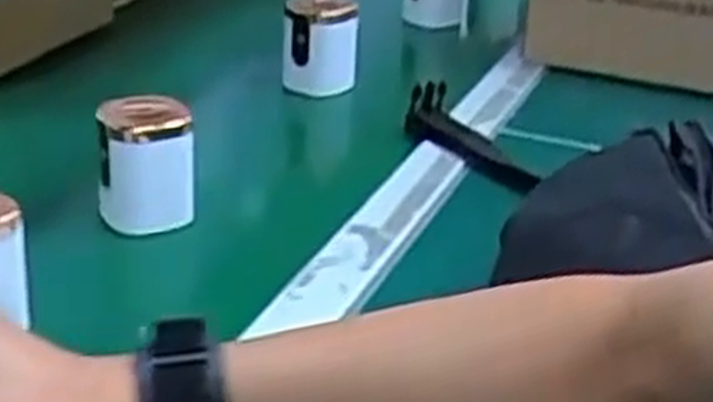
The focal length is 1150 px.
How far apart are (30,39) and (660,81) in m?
0.547

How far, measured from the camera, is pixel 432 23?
3.877ft

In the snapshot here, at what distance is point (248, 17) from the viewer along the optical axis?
55.11 inches

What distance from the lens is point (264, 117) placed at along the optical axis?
1410 mm

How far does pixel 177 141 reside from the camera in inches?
26.89

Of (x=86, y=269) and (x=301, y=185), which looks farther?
(x=301, y=185)

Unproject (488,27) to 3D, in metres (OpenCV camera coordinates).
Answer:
(0.156, -0.205, 1.377)

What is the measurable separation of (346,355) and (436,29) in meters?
0.774

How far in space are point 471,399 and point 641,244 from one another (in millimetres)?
187

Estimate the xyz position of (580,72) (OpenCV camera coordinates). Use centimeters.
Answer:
(19.7, -11.3, 102.9)

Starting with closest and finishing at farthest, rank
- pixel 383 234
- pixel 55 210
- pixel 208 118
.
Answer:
pixel 383 234, pixel 55 210, pixel 208 118

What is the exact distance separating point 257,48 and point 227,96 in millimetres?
95

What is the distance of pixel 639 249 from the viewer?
0.605 m

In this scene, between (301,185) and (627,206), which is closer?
(627,206)

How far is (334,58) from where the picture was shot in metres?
0.958

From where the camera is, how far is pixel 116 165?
2.249ft

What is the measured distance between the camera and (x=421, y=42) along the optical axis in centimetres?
119.3

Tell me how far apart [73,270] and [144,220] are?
0.395 metres

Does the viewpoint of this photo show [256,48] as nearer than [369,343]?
No

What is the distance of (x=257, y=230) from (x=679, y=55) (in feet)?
1.504

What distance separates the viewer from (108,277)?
111.2cm

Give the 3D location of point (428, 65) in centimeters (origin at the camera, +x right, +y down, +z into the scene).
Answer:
(7.5, -14.3, 121.5)

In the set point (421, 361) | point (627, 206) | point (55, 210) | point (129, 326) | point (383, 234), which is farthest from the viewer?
point (129, 326)
